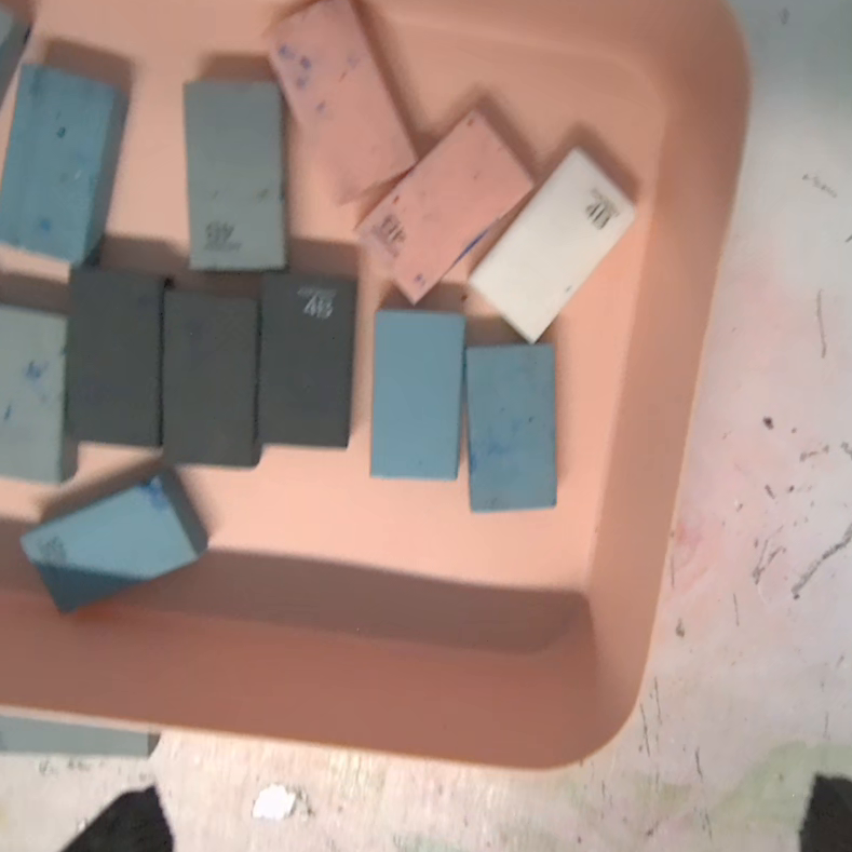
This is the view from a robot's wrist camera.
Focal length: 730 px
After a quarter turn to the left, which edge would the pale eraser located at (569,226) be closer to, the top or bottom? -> top
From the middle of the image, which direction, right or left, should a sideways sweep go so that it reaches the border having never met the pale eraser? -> left
